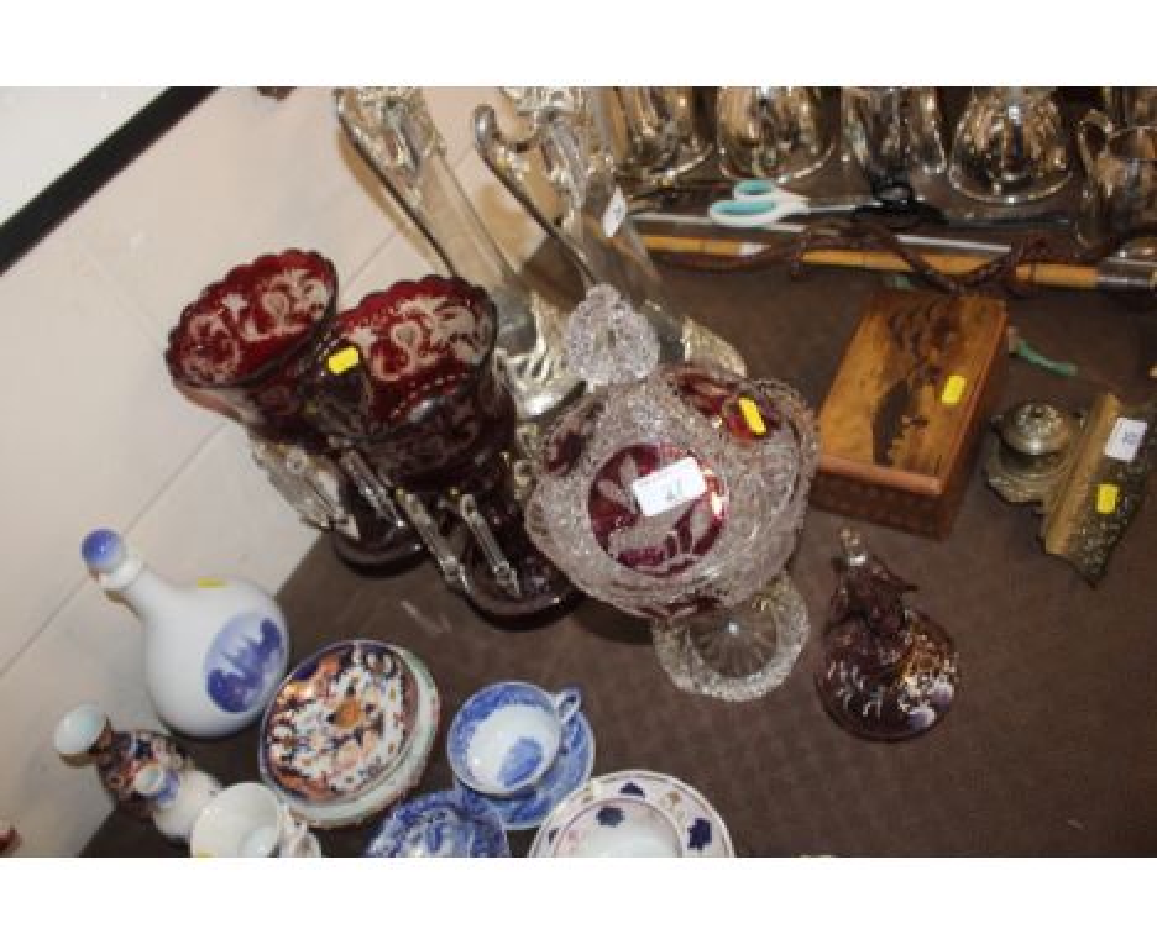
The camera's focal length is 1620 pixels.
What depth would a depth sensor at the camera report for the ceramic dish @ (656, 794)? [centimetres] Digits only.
111.3
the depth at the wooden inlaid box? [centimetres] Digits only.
119.0
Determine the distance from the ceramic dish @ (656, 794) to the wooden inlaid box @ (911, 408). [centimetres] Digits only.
33.9
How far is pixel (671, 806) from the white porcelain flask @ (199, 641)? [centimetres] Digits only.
37.5
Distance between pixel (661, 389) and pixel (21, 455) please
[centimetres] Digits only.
46.4
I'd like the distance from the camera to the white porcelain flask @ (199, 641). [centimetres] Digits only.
120.4
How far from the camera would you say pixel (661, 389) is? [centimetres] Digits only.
115.7
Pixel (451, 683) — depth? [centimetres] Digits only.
124.9
